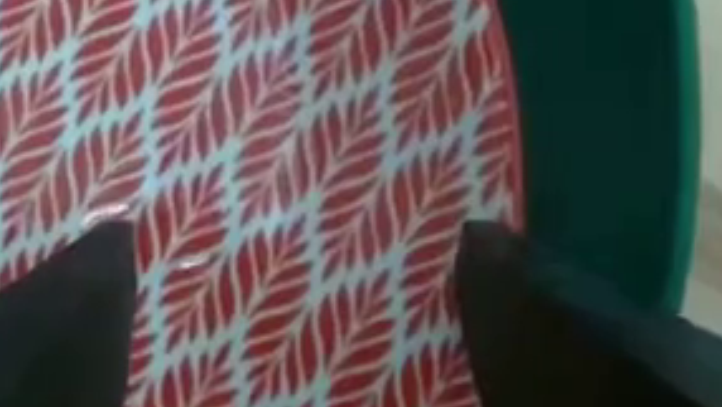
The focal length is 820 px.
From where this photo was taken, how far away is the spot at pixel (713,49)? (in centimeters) 15.5cm
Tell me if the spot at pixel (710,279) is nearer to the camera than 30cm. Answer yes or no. yes
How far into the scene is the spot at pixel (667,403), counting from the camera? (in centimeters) 6.8cm
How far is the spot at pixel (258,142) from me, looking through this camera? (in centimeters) 13.7cm
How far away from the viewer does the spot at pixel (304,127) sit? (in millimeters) 136mm
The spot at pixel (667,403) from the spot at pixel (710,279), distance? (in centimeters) 9.7cm
